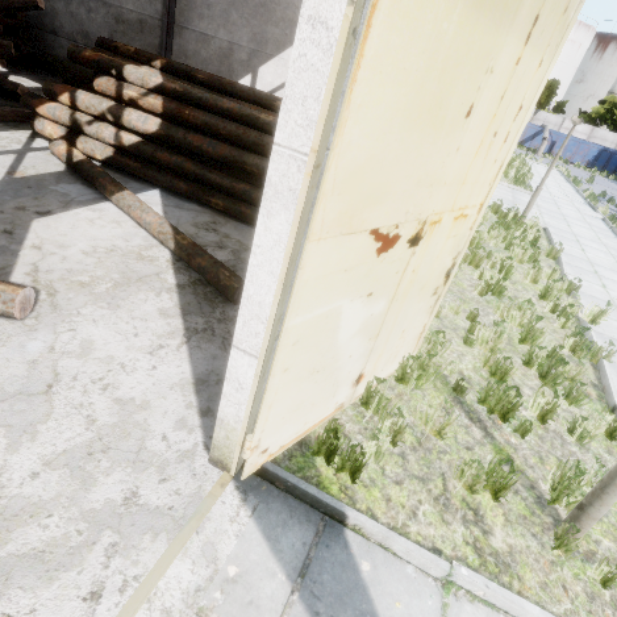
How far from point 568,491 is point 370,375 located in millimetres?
2092

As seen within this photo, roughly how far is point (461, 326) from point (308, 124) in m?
5.25

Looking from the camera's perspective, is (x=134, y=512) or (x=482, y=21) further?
(x=134, y=512)

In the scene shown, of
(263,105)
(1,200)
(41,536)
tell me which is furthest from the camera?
(263,105)

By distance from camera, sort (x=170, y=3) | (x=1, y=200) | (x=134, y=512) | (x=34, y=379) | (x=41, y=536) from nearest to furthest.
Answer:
(x=41, y=536)
(x=134, y=512)
(x=34, y=379)
(x=1, y=200)
(x=170, y=3)

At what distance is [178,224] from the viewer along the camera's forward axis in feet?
22.3

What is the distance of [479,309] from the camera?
7184mm

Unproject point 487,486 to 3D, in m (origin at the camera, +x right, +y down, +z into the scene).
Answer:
(1.67, 1.65, 3.96)

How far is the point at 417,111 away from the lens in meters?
2.33

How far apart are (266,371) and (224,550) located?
1.26 metres

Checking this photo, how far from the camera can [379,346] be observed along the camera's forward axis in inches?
158

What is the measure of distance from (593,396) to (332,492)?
4383 millimetres

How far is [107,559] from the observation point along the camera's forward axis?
269 cm

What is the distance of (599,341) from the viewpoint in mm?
7341

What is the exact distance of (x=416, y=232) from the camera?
10.6 ft

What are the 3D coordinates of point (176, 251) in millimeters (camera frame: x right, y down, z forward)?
(-1787, -782, 5764)

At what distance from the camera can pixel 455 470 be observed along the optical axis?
4.09 meters

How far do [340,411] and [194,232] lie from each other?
3.97 m

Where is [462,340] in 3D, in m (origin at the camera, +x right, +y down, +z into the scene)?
(2.28, 0.46, 6.18)

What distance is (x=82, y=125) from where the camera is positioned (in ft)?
25.6

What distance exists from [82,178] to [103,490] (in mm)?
6115

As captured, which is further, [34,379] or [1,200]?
[1,200]
